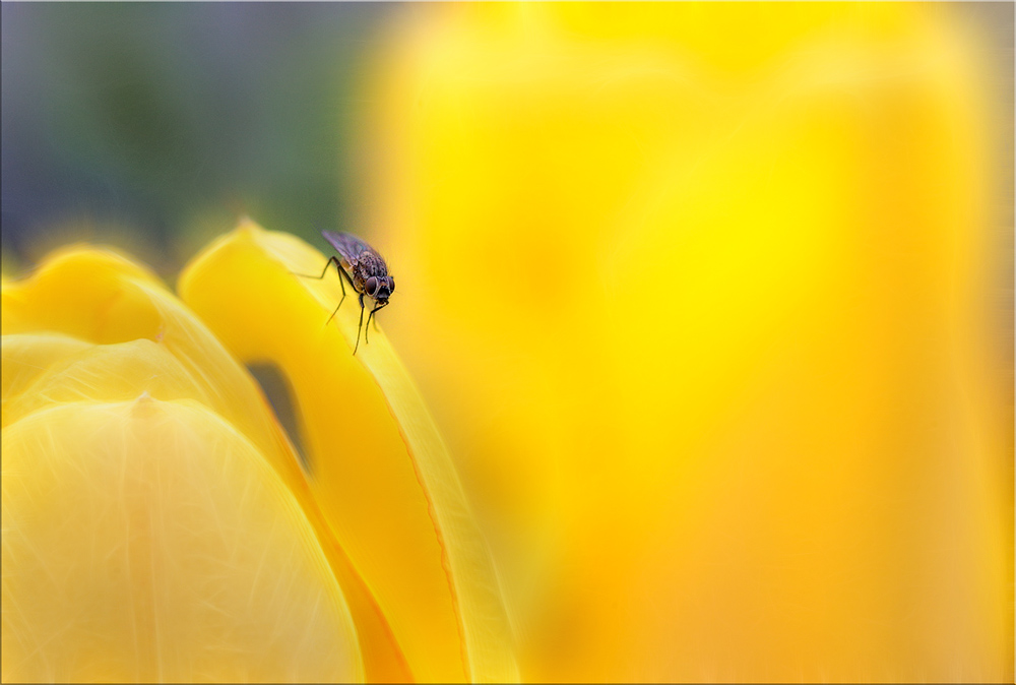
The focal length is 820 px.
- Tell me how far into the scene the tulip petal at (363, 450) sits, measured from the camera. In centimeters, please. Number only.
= 5.6
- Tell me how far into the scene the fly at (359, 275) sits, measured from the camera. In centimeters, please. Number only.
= 5.6
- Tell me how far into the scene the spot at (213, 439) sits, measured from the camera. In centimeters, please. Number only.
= 5.2
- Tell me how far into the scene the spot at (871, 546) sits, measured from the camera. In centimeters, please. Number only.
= 5.8
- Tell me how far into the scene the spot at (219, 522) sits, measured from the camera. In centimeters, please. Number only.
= 5.0
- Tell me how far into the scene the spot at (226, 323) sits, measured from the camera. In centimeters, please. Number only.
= 5.7
